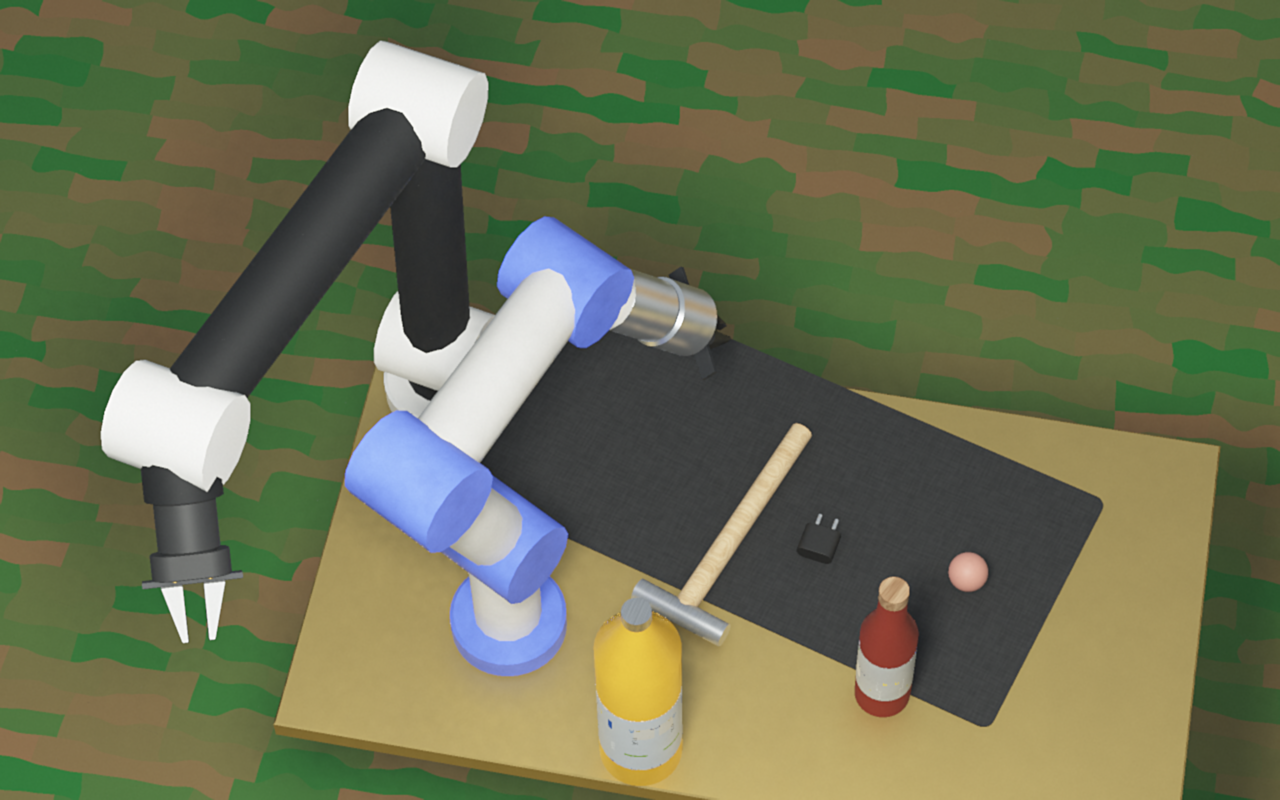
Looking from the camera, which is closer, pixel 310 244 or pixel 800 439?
pixel 310 244

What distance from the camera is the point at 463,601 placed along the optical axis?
129.77 inches

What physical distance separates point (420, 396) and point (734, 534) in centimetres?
39.3

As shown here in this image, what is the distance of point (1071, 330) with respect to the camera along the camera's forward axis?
444.2cm

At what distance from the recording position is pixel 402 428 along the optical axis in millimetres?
2884

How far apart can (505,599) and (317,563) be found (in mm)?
1164

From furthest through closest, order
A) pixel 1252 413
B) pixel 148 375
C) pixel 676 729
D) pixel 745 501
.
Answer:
pixel 1252 413 > pixel 745 501 > pixel 676 729 > pixel 148 375

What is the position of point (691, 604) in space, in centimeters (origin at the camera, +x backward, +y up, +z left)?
(-330.2, -22.2, -5.6)

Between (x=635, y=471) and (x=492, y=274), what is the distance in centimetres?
114.3

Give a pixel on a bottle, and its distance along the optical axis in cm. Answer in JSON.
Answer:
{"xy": [639, 694], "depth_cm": 303.2}

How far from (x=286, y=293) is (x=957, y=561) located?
0.822 m

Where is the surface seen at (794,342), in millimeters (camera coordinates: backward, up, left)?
(-4438, 84, -225)

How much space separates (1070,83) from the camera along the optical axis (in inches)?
184.24

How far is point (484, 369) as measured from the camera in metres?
2.976

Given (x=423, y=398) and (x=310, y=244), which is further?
(x=423, y=398)

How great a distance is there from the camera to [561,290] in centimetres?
307.8

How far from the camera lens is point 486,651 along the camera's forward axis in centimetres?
326.4

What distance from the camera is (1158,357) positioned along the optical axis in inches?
173.81
